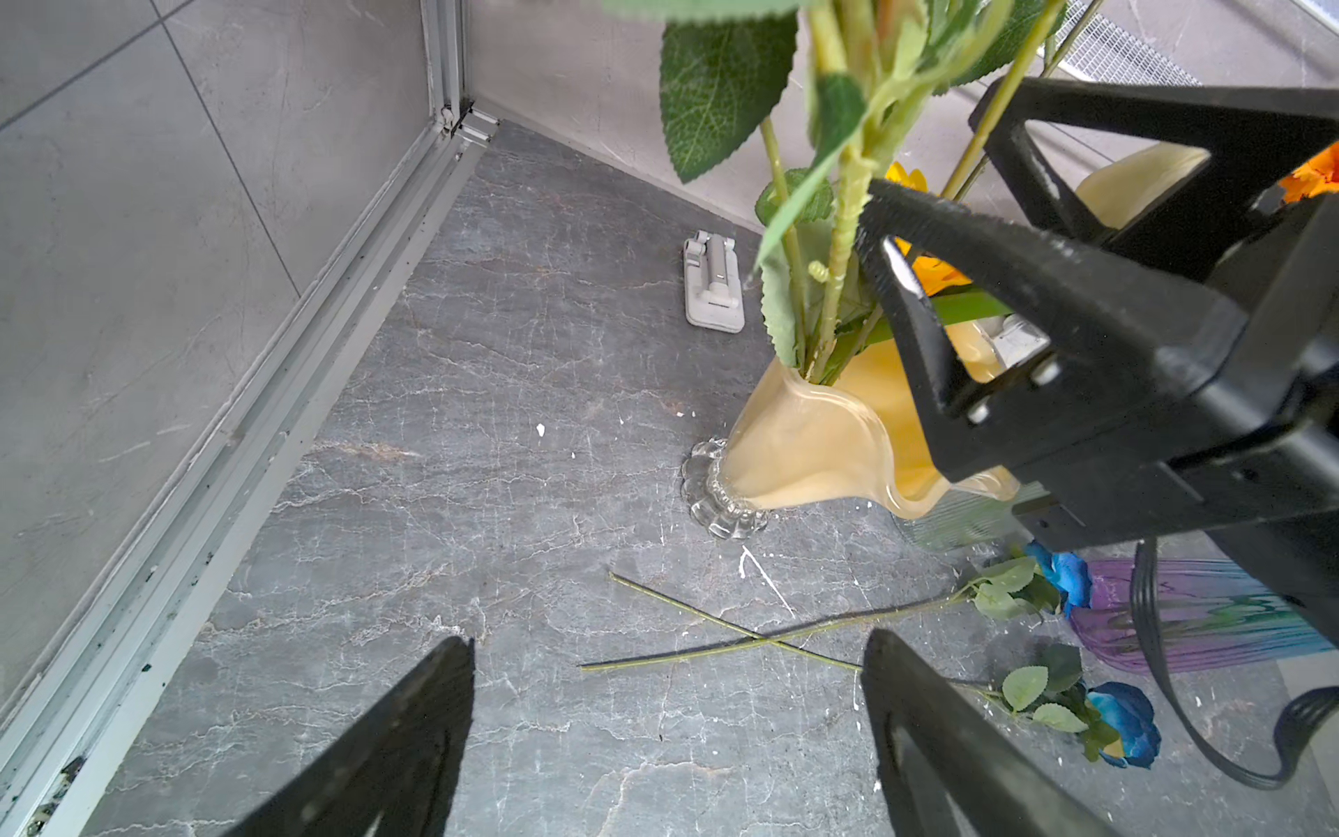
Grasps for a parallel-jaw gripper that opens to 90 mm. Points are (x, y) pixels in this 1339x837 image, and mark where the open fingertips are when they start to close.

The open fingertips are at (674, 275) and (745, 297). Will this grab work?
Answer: Yes

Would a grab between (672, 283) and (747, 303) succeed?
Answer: Yes

